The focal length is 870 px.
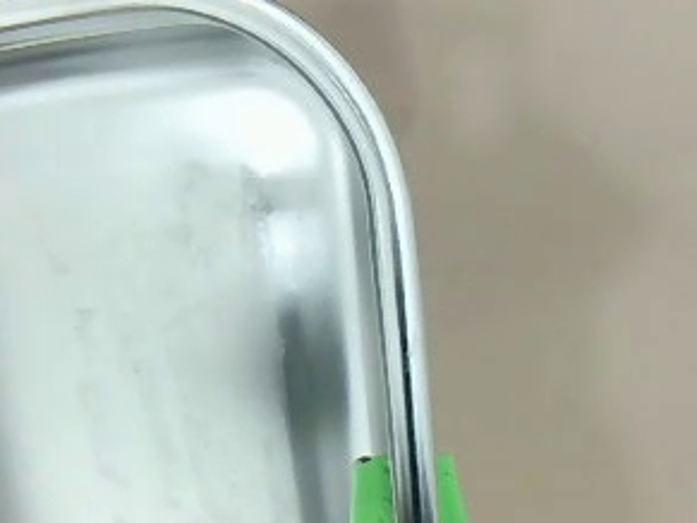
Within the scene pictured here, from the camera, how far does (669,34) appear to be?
1.105 feet

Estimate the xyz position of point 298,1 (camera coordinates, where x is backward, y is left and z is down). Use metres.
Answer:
(-0.347, 0.021, -0.106)

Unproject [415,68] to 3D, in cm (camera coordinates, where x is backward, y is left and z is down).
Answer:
(-34.9, -2.7, -7.9)

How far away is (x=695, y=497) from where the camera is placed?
0.370 meters

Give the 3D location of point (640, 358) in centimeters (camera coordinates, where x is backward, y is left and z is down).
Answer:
(-36.1, -12.6, 4.1)

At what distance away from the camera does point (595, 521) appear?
375mm

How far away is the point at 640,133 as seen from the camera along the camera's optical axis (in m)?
0.345

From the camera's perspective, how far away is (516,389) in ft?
1.207

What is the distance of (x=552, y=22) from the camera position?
1.119ft

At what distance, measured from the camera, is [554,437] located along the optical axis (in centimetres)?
37.0

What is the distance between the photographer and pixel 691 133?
34.3 centimetres

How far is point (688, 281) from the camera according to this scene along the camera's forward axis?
35.4 cm
